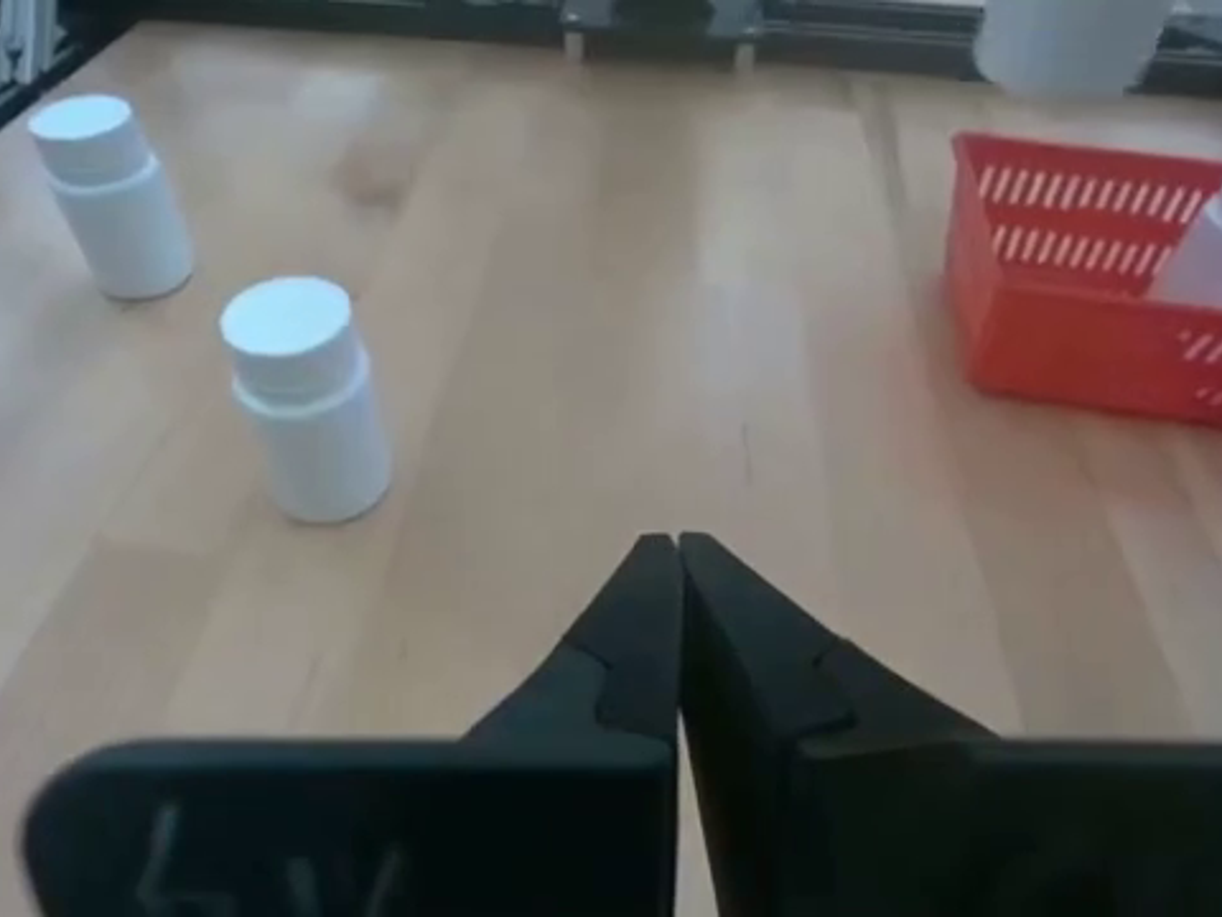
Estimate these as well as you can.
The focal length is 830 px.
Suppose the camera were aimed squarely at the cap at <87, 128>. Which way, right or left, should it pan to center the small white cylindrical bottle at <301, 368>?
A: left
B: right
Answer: B
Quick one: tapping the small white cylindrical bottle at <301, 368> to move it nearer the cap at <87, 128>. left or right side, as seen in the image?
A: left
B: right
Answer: B
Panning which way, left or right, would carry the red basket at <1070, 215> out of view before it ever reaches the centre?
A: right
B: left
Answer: B
